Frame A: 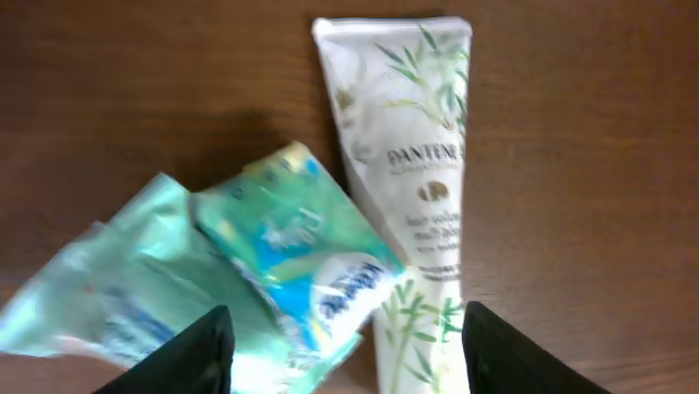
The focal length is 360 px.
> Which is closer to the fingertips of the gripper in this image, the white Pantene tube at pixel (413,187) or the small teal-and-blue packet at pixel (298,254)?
small teal-and-blue packet
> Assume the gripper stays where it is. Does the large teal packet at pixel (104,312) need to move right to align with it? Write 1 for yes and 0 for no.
1
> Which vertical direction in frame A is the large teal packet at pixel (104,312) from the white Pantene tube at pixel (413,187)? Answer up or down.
down
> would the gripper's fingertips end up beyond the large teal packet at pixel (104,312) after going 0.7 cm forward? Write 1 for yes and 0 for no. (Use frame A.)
0
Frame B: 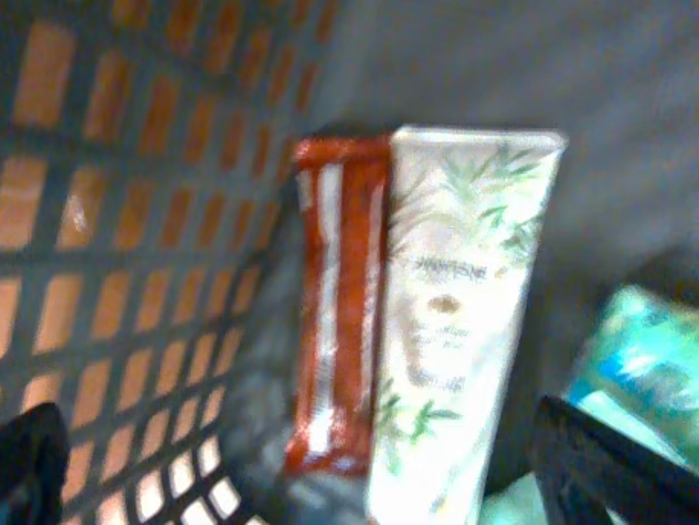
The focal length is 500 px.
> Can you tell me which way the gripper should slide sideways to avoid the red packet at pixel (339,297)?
left
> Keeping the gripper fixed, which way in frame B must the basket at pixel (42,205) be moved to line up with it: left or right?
right
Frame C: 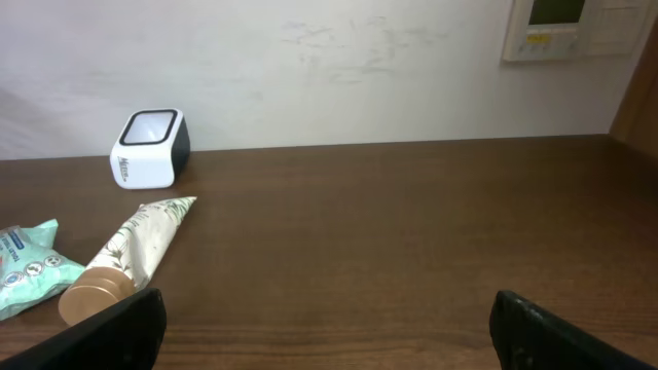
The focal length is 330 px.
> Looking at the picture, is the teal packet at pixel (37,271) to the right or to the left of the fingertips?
left
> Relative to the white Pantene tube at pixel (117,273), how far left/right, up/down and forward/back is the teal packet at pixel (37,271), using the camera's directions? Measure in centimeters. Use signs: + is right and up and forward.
[-7.7, 0.0, 0.5]
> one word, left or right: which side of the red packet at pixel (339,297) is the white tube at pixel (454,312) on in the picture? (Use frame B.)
right
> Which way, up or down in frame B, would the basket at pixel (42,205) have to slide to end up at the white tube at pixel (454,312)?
down
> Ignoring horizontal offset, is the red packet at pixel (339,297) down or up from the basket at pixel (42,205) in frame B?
down
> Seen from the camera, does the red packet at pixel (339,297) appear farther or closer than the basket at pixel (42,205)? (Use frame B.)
farther
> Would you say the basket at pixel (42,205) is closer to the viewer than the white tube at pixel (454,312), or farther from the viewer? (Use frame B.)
closer
